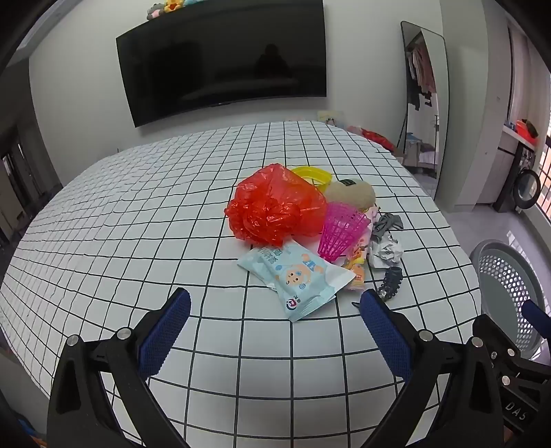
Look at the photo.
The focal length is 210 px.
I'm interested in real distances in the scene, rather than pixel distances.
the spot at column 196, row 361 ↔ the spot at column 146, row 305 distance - 0.10 m.
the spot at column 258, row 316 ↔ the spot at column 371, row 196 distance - 0.21 m.
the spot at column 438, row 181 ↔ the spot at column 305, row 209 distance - 1.80 m.
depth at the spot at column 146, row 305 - 0.20 m.
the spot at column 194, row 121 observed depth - 1.30 m.
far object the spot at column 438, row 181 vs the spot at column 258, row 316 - The spot at column 438, row 181.
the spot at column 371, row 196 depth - 0.26 m.
